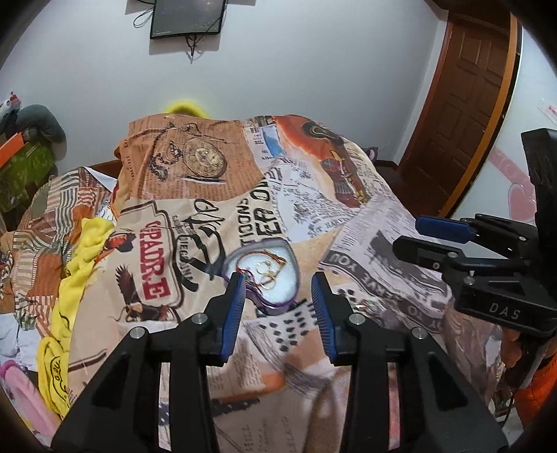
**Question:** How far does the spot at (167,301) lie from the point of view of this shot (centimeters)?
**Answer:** About 23.7 centimeters.

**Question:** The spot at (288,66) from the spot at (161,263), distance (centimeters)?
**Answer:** About 137.0 centimeters.

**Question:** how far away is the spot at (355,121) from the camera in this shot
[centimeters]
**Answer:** About 156.7 centimeters.

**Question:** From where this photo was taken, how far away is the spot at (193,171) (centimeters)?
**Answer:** About 47.6 centimeters.

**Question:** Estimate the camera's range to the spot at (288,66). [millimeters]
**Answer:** About 1094 millimeters.

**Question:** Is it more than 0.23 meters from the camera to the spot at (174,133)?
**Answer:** Yes.

